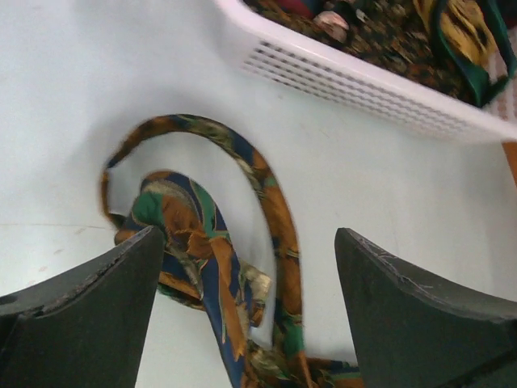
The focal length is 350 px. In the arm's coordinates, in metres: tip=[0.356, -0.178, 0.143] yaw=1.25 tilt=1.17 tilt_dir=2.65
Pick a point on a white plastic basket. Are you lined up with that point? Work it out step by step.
White plastic basket: pixel (447, 124)
Spot straight below the gripper: (207, 249)
Error right in the image: about 0.232 m
Error up in the image: about 0.126 m
Image right, in the arm's axes = (cos(yaw), sin(yaw)) = (cos(1.25), sin(1.25)) = (0.315, 0.949)
Image up, in the arm's axes = (-sin(yaw), cos(yaw)) = (-0.949, 0.315)
Move = error right * image right + error up * image up = 0.232 * (0.315, 0.949) + 0.126 * (-0.949, 0.315) = (-0.046, 0.260) m
Target = tip + move = (0.356, -0.178) + (-0.046, 0.260) = (0.310, 0.082) m
Length of the move = sqrt((-0.046)^2 + 0.260^2) = 0.264 m
Lined up (within 0.02 m)? 0.264 >= 0.02, so no
